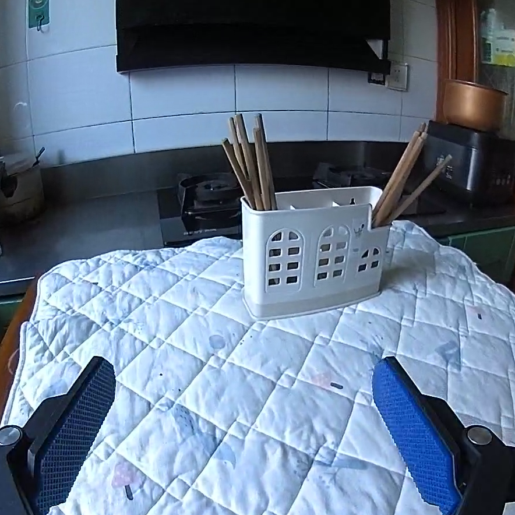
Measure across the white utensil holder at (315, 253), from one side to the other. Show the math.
True size: about 15.5 cm
Edges: (309, 189), (321, 309)
Apparent size = sqrt((321 - 309)^2 + (309 - 189)^2) = 121 px
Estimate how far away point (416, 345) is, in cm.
38.5
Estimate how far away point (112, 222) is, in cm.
84.3
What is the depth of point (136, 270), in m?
0.566
